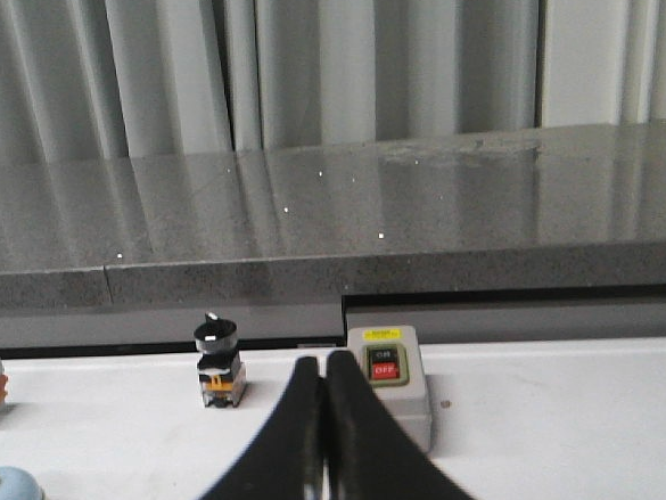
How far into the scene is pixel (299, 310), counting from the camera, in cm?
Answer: 54.5 centimetres
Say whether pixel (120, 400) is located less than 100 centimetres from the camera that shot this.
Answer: yes
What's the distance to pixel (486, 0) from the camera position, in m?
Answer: 1.028 metres
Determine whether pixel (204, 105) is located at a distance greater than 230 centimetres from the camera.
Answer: no
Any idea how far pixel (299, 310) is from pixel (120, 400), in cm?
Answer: 17.9 centimetres
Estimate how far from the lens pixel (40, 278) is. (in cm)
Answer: 53.5 centimetres
